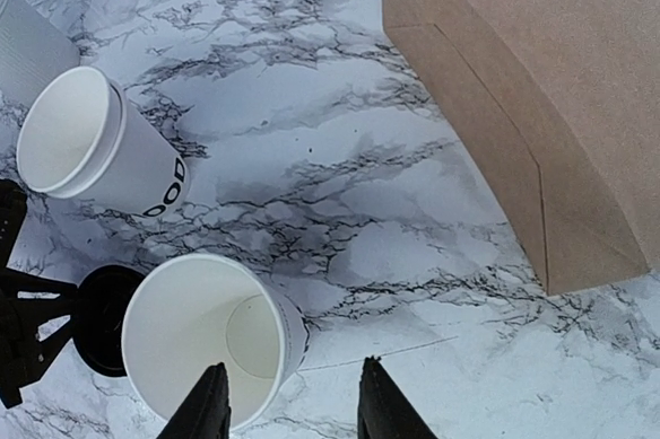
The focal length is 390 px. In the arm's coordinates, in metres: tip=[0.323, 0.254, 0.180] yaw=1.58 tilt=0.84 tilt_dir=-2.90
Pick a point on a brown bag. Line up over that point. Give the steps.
Brown bag: pixel (522, 18)
Going straight down, the gripper lands at: (355, 345)
Error right in the picture ≈ 0.112 m
Error up in the picture ≈ 0.152 m
Picture right, in the arm's axes = (cos(yaw), sin(yaw)) = (cos(1.58), sin(1.58)) = (-0.009, 1.000)
Picture up, in the arm's axes = (-sin(yaw), cos(yaw)) = (-1.000, -0.009)
Move = error right × picture right + error up × picture up = 0.112 × (-0.009, 1.000) + 0.152 × (-1.000, -0.009) = (-0.153, 0.111) m
Target = tip + move = (0.323, 0.254) + (-0.153, 0.111) = (0.170, 0.365) m
Distance to move = √((-0.153)² + 0.111²) = 0.189 m
Lined up already (within 0.02 m)? 0.189 ≥ 0.02, so no
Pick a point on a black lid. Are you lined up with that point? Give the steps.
Black lid: pixel (106, 290)
Going straight down, the gripper lands at: (355, 345)
Error right in the picture ≈ -0.197 m
Error up in the picture ≈ 0.038 m
Picture right, in the arm's axes = (cos(yaw), sin(yaw)) = (cos(1.58), sin(1.58)) = (-0.009, 1.000)
Picture up, in the arm's axes = (-sin(yaw), cos(yaw)) = (-1.000, -0.009)
Move = error right × picture right + error up × picture up = -0.197 × (-0.009, 1.000) + 0.038 × (-1.000, -0.009) = (-0.036, -0.197) m
Target = tip + move = (0.323, 0.254) + (-0.036, -0.197) = (0.287, 0.057) m
Distance to move = √((-0.036)² + (-0.197)²) = 0.200 m
Lined up (within 0.02 m)? 0.200 ≥ 0.02, so no
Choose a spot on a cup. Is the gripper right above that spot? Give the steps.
Cup: pixel (119, 157)
Going straight down, the gripper lands at: (355, 345)
Error right in the picture ≈ -0.126 m
Error up in the picture ≈ 0.111 m
Picture right, in the arm's axes = (cos(yaw), sin(yaw)) = (cos(1.58), sin(1.58)) = (-0.009, 1.000)
Picture up, in the arm's axes = (-sin(yaw), cos(yaw)) = (-1.000, -0.009)
Move = error right × picture right + error up × picture up = -0.126 × (-0.009, 1.000) + 0.111 × (-1.000, -0.009) = (-0.110, -0.127) m
Target = tip + move = (0.323, 0.254) + (-0.110, -0.127) = (0.213, 0.127) m
Distance to move = √((-0.110)² + (-0.127)²) = 0.168 m
Lined up (within 0.02 m)? 0.168 ≥ 0.02, so no
